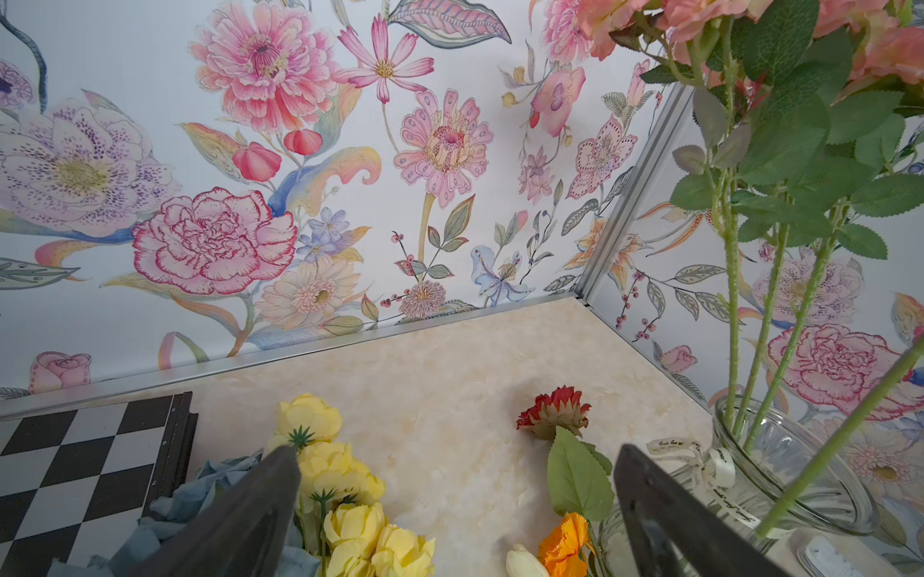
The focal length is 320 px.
| end effector centering move for the chessboard at [88, 463] | 12.5 inches left, then 6.7 inches down |
| Up/down (gripper camera) from the tool axis to the vase at [835, 508] | down |
| the red bloom at [559, 409] horizontal side vs hand | right |
| L/R offset from the gripper to the vase at [835, 508] | 10.4 inches right |
| the chessboard at [88, 463] depth along approach from the jaw tips | 4.7 inches |
| forward gripper travel left to the vase at [835, 508] | 2.8 inches |
